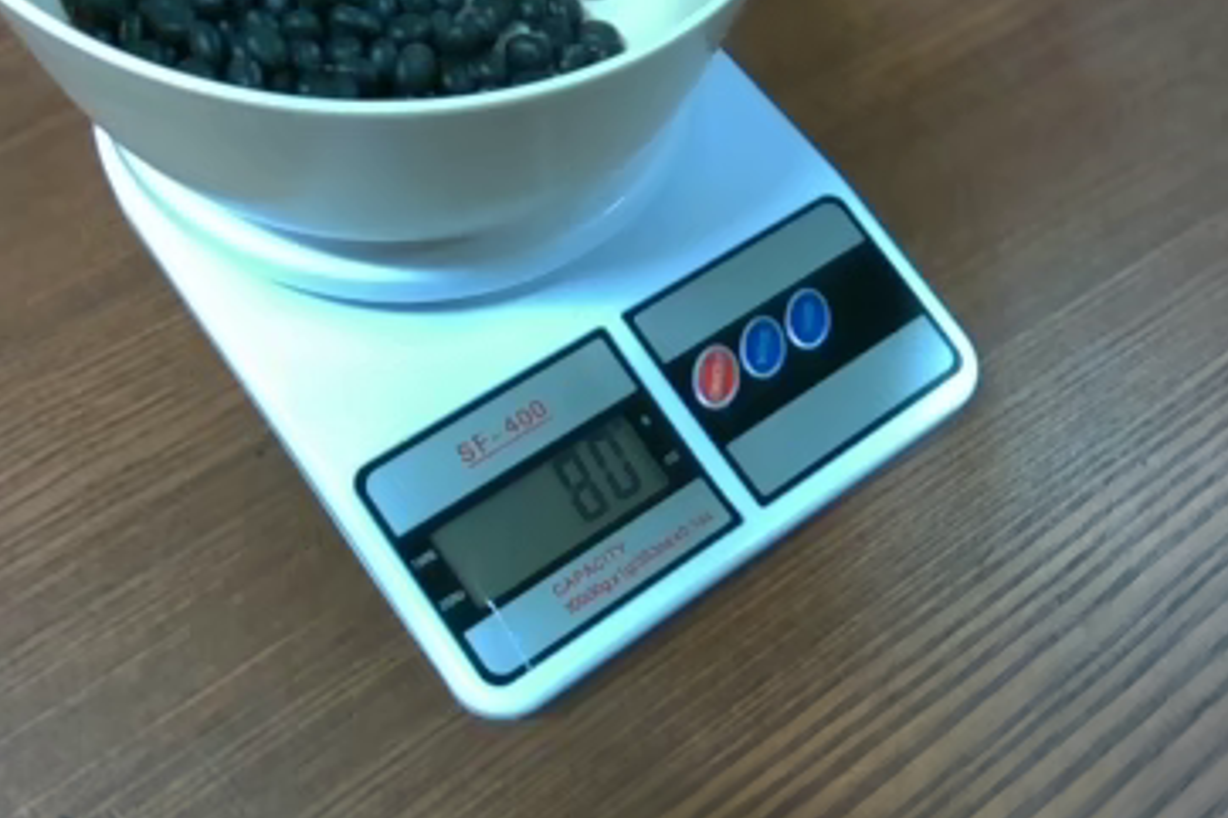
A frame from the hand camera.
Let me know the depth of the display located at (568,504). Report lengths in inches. The display located at (568,504) sits about 10 in away.
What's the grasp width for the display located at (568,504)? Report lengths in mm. 20 mm or so.
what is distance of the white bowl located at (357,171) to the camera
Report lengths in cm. Looks like 19 cm.
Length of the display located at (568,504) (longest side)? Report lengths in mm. 51 mm.
